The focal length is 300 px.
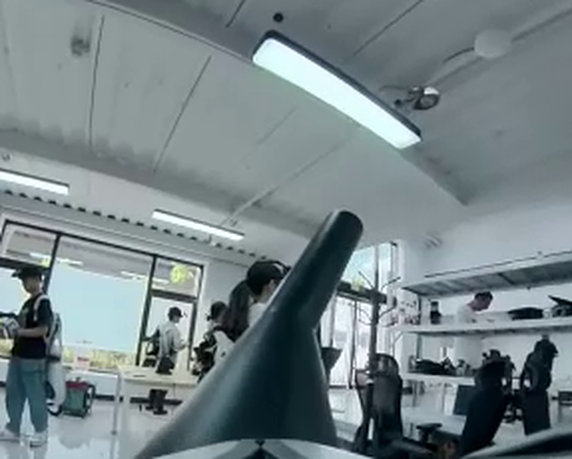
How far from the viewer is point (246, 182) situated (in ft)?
10.175

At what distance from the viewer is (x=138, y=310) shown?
4075 millimetres

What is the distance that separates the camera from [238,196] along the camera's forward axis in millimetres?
3361

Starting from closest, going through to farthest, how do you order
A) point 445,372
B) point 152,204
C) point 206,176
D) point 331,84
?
point 331,84
point 445,372
point 206,176
point 152,204

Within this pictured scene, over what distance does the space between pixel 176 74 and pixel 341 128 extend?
1237mm

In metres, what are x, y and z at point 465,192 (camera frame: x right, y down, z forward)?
(1.748, -0.399, 2.815)

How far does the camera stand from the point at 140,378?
2.003 m

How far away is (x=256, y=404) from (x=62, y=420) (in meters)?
3.501

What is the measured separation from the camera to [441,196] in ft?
9.441

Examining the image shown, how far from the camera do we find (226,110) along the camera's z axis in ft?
7.151

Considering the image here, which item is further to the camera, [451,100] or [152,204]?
[152,204]

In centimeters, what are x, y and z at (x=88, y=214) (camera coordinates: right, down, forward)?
(-285.1, -30.4, 387.1)

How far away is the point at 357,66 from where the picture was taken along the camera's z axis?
176.9 centimetres

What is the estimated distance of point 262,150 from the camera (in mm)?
2610

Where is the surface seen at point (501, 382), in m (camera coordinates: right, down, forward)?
(1.125, 0.722, 1.264)

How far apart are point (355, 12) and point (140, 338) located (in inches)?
176.33

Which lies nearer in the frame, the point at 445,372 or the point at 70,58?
the point at 70,58

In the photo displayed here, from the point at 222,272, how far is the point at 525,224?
19.347 ft

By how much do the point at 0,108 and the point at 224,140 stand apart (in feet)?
6.581

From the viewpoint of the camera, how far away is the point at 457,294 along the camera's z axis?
2.639 m

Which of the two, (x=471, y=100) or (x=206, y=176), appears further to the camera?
(x=206, y=176)

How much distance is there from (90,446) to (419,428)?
265.8cm

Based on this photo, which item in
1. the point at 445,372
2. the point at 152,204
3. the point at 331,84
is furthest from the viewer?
the point at 152,204
